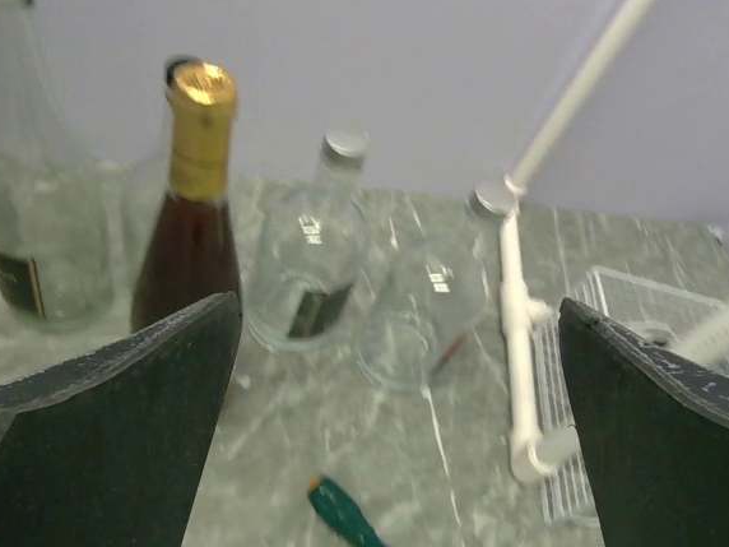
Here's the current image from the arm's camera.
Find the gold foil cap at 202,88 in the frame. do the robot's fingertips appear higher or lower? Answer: lower
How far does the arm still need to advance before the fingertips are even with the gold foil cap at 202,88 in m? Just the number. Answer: 0.128
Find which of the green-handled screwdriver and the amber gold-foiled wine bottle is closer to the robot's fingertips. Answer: amber gold-foiled wine bottle
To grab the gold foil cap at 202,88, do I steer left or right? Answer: left
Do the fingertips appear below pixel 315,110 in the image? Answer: yes
